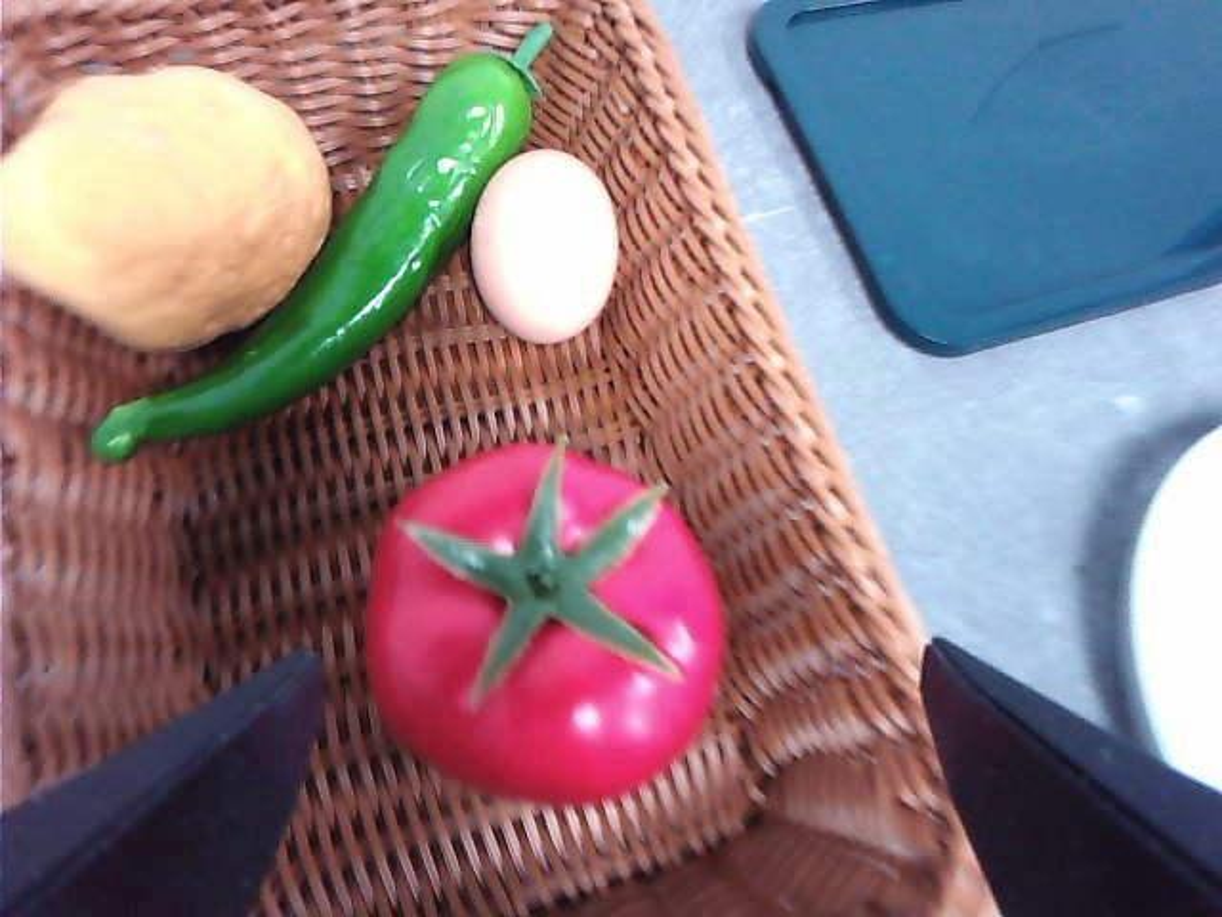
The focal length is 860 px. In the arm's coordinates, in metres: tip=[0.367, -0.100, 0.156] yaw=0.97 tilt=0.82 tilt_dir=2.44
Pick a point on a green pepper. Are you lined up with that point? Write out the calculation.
Green pepper: at (405, 228)
Spot straight below the gripper: (604, 730)
Gap right in the image: about -0.056 m
Gap up in the image: about 0.145 m
Image right, in the arm's axes = (cos(yaw), sin(yaw)) = (cos(0.97), sin(0.97)) = (0.565, 0.825)
Image up, in the arm's axes = (-sin(yaw), cos(yaw)) = (-0.825, 0.565)
Move = gap right * image right + gap up * image up = -0.056 * (0.565, 0.825) + 0.145 * (-0.825, 0.565) = (-0.151, 0.036) m
Target = tip + move = (0.367, -0.100) + (-0.151, 0.036) = (0.216, -0.064) m
Distance to move = sqrt((-0.151)^2 + 0.036^2) = 0.155 m
Lined up (within 0.02 m)? 0.155 >= 0.02, so no
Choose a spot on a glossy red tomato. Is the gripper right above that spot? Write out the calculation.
Glossy red tomato: at (579, 721)
Spot straight below the gripper: (604, 730)
Gap right in the image: about -0.005 m
Gap up in the image: about 0.002 m
Image right, in the arm's axes = (cos(yaw), sin(yaw)) = (cos(0.97), sin(0.97)) = (0.565, 0.825)
Image up, in the arm's axes = (-sin(yaw), cos(yaw)) = (-0.825, 0.565)
Move = gap right * image right + gap up * image up = -0.005 * (0.565, 0.825) + 0.002 * (-0.825, 0.565) = (-0.004, -0.003) m
Target = tip + move = (0.367, -0.100) + (-0.004, -0.003) = (0.363, -0.103) m
Distance to move = sqrt((-0.004)^2 + (-0.003)^2) = 0.005 m
Lined up (within 0.02 m)? 0.005 < 0.02, so yes
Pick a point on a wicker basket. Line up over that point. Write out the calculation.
Wicker basket: at (167, 572)
Spot straight below the gripper: (604, 730)
Gap right in the image: about -0.110 m
Gap up in the image: about 0.047 m
Image right, in the arm's axes = (cos(yaw), sin(yaw)) = (cos(0.97), sin(0.97)) = (0.565, 0.825)
Image up, in the arm's axes = (-sin(yaw), cos(yaw)) = (-0.825, 0.565)
Move = gap right * image right + gap up * image up = -0.110 * (0.565, 0.825) + 0.047 * (-0.825, 0.565) = (-0.101, -0.064) m
Target = tip + move = (0.367, -0.100) + (-0.101, -0.064) = (0.266, -0.164) m
Distance to move = sqrt((-0.101)^2 + (-0.064)^2) = 0.120 m
Lined up before the move (within 0.02 m)? 0.120 >= 0.02, so no
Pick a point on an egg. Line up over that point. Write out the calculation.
Egg: at (545, 239)
Spot straight below the gripper: (604, 730)
Gap right in the image: about -0.016 m
Gap up in the image: about 0.136 m
Image right, in the arm's axes = (cos(yaw), sin(yaw)) = (cos(0.97), sin(0.97)) = (0.565, 0.825)
Image up, in the arm's axes = (-sin(yaw), cos(yaw)) = (-0.825, 0.565)
Move = gap right * image right + gap up * image up = -0.016 * (0.565, 0.825) + 0.136 * (-0.825, 0.565) = (-0.121, 0.064) m
Target = tip + move = (0.367, -0.100) + (-0.121, 0.064) = (0.246, -0.036) m
Distance to move = sqrt((-0.121)^2 + 0.064^2) = 0.137 m
Lined up before the move (within 0.02 m)? 0.137 >= 0.02, so no
